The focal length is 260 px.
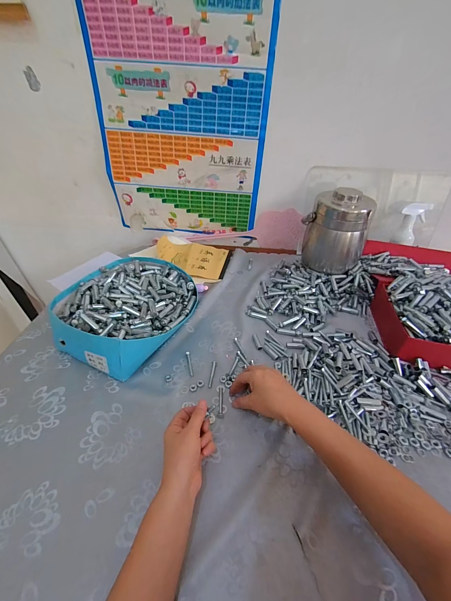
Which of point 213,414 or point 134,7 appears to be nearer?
point 213,414

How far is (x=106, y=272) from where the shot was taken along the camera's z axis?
649mm

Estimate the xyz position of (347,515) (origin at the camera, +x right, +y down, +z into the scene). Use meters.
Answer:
(0.163, 0.287, 0.350)

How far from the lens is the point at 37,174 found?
2.826 ft

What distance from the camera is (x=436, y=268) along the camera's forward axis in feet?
2.439

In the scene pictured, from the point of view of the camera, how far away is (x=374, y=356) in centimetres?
53.0

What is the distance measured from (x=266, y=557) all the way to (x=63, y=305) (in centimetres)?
55.9

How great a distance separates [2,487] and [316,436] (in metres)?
0.443

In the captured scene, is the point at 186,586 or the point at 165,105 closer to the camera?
the point at 186,586

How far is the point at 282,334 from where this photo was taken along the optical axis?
59.2cm

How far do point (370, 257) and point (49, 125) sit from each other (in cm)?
101.3

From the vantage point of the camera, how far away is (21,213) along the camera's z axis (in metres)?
0.956

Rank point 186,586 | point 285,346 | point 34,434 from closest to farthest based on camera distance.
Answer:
point 186,586, point 34,434, point 285,346

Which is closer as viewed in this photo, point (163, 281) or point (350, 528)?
point (350, 528)

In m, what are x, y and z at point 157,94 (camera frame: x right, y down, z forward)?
(-0.176, -0.537, 0.681)

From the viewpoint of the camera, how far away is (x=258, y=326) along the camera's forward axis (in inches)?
24.14

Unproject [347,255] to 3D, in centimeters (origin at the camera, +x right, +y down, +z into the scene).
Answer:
(33.2, -12.2, 71.2)

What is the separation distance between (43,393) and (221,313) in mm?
389

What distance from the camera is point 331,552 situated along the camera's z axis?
0.319 metres

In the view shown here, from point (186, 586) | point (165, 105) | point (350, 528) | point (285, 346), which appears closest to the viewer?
point (186, 586)

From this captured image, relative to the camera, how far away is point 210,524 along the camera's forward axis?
1.109 feet

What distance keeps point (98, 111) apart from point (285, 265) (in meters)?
0.680

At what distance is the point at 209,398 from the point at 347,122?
77.3 cm
